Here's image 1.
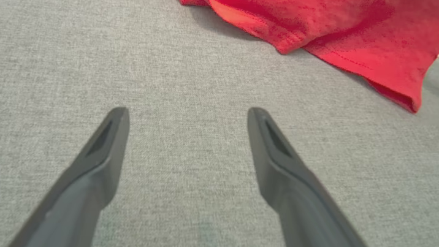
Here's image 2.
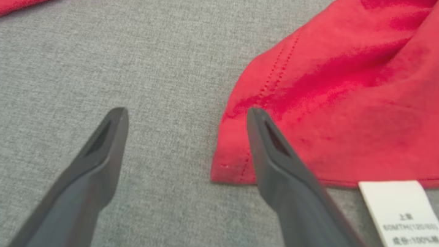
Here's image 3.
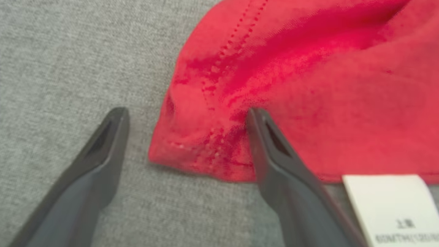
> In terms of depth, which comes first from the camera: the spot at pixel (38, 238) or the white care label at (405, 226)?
The spot at pixel (38, 238)
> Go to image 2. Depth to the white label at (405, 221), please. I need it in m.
Roughly 0.126 m
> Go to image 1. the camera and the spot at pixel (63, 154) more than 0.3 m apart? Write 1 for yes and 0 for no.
0
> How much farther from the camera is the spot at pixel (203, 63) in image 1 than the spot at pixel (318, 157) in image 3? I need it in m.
0.106 m
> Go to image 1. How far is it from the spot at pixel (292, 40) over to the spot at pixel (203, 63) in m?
Roughly 0.079 m
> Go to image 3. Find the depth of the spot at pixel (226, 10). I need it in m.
Roughly 0.105 m
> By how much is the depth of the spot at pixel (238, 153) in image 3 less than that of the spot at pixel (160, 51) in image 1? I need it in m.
0.104 m
